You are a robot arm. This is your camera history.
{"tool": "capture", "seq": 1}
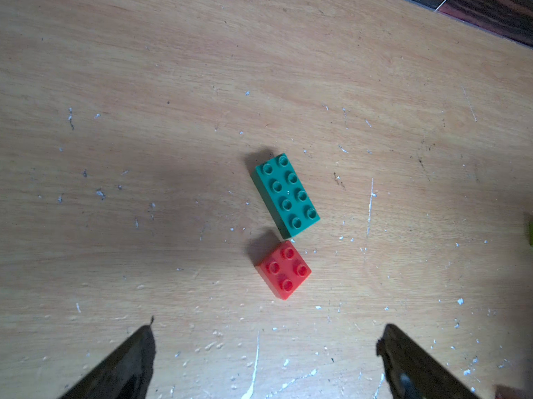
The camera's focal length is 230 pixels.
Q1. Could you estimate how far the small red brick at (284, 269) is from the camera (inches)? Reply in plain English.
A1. Estimated at 7.3 inches.

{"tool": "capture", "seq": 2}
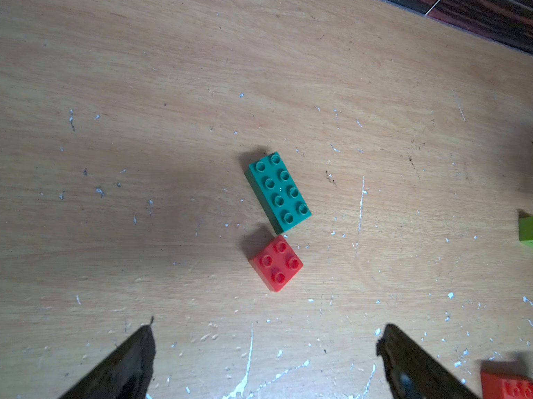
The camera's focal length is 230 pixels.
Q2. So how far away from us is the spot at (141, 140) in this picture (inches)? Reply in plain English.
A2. The depth is 7.9 inches.

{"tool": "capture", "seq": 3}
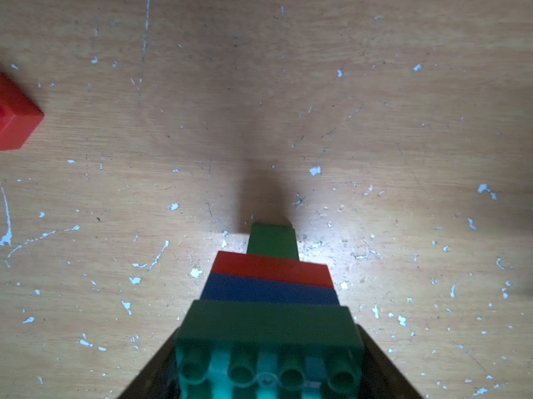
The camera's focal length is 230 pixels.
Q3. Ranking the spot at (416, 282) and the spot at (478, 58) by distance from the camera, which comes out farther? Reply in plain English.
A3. The spot at (416, 282), I'd say.

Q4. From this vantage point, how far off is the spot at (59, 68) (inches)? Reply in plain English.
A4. Approximately 5.4 inches.

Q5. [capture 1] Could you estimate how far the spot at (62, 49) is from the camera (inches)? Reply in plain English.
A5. About 7.5 inches from the camera.

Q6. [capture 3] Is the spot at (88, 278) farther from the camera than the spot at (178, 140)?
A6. Yep

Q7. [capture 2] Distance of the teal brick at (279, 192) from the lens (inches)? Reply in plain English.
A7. Approximately 8.2 inches.

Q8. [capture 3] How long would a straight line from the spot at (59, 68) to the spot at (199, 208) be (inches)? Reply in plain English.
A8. About 4.5 inches apart.

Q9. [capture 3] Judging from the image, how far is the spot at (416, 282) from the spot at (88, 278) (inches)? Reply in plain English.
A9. Somewhere around 10.4 inches.

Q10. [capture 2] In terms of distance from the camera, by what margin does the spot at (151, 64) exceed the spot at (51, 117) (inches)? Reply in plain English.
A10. Roughly 1.5 inches farther from the camera.

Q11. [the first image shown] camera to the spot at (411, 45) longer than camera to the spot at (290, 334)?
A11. Yep

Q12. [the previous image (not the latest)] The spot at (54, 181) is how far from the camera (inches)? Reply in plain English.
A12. 6.8 inches or so.

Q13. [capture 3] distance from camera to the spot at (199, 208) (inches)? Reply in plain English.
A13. 6.5 inches, roughly.

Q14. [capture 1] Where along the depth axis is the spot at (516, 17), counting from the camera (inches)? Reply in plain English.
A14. Estimated at 15.9 inches.

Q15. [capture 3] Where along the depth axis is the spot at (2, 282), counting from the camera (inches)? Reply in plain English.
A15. It's 7.1 inches away.

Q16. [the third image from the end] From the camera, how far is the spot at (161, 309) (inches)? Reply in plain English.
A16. Looks like 6.6 inches.

